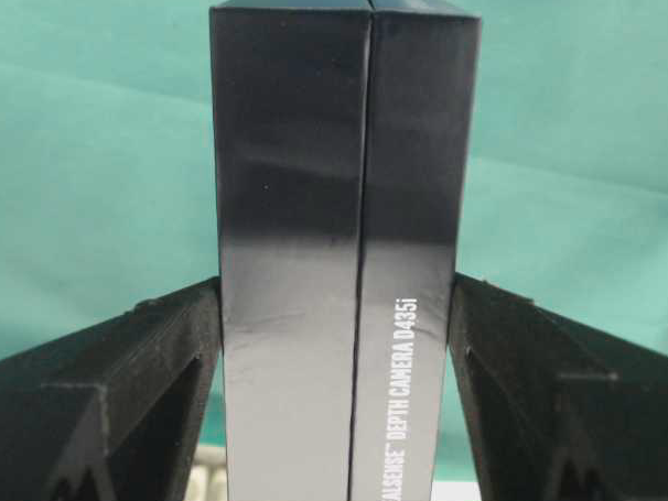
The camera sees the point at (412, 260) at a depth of 5.8 inches.
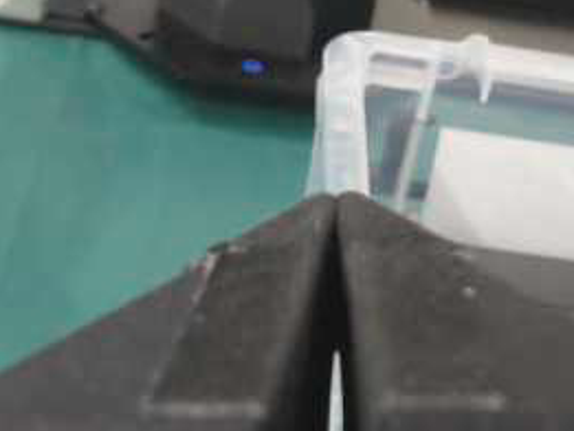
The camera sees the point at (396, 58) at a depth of 20.0 inches.
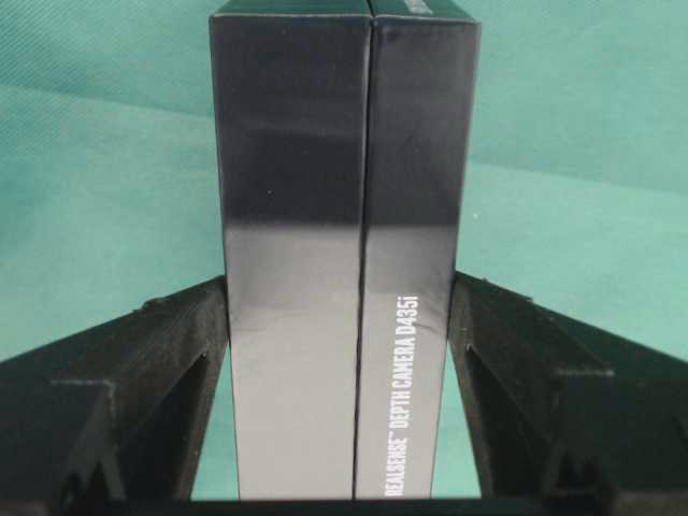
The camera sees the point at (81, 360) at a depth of 4.0 inches.
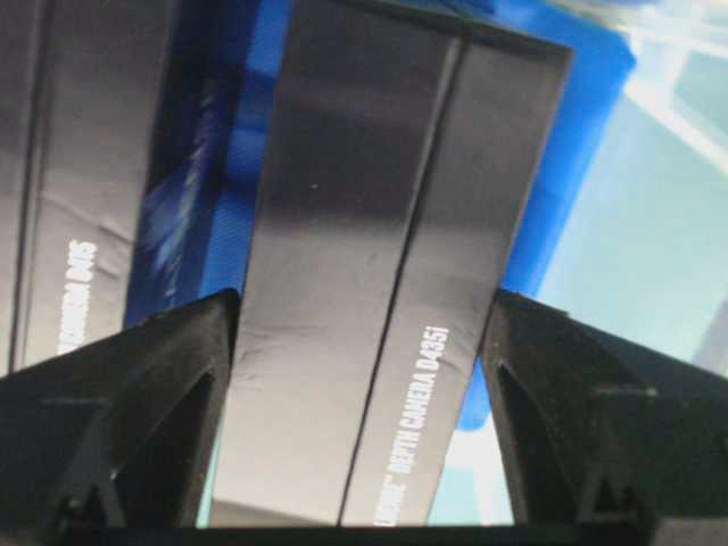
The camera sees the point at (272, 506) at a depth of 6.5 inches.
